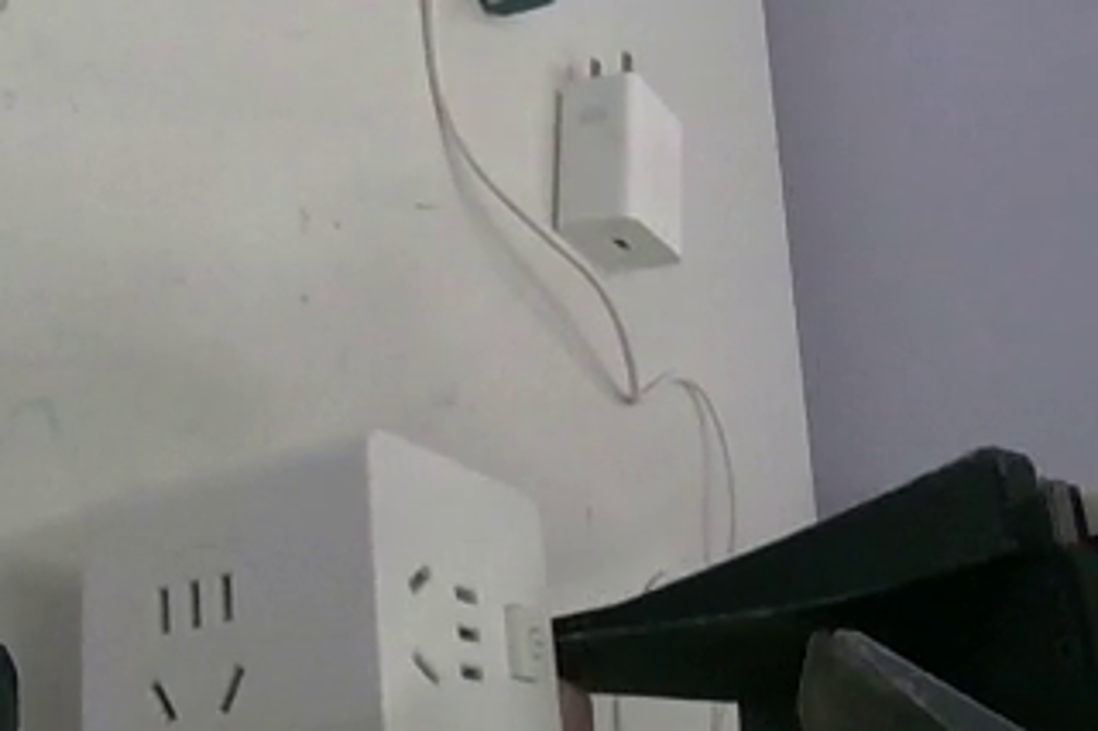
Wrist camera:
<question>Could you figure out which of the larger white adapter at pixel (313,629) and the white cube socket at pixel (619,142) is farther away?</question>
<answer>The white cube socket is more distant.</answer>
